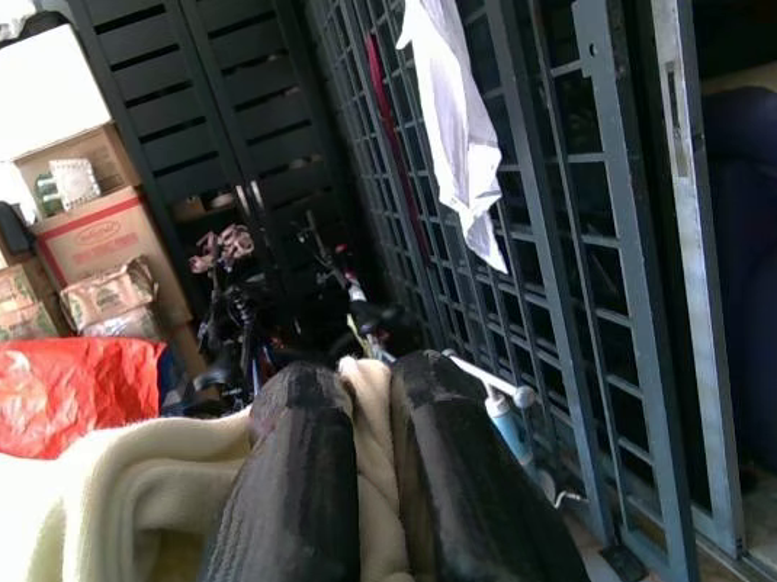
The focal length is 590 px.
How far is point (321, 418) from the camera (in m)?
0.075
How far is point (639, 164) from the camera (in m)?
0.829
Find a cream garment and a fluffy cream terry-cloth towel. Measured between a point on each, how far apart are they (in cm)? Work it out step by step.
Cream garment: pixel (461, 131), depth ≈ 97.6 cm
Fluffy cream terry-cloth towel: pixel (115, 555), depth ≈ 6.8 cm
Offset in the image plane ≈ 44.9 cm
Depth offset = 97.6 - 6.8 = 90.8 cm
Distance = √(offset in the image plane² + depth offset²) = √(44.9² + 90.8²) = 101.3 cm
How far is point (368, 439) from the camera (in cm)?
8.4
